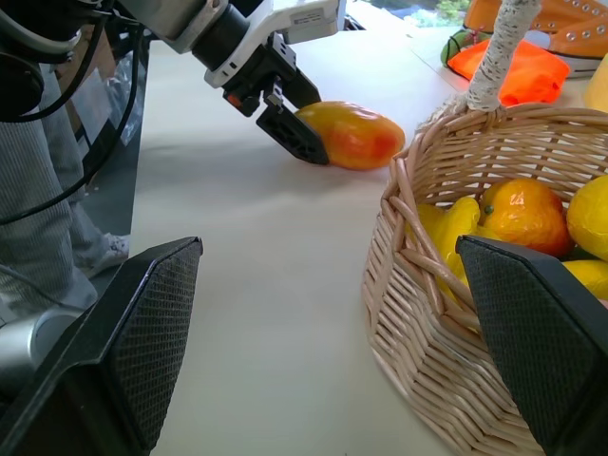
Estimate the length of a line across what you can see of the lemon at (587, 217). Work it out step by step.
Physical size ≈ 4.2 cm
Opposite edges: (587, 183), (587, 251)
Size in pixels = 251 - 183 = 68 px
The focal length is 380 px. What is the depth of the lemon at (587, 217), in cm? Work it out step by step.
Distance from the camera = focal length · physical size / size in pixels = 380 · 4.2 / 68 = 23.5 cm
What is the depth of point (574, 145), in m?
0.244
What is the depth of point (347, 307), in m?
0.244
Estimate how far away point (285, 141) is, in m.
0.332
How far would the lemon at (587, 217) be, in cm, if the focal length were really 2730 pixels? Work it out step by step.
Distance from the camera = focal length · physical size / size in pixels = 2730 · 4.2 / 68 = 168.6 cm
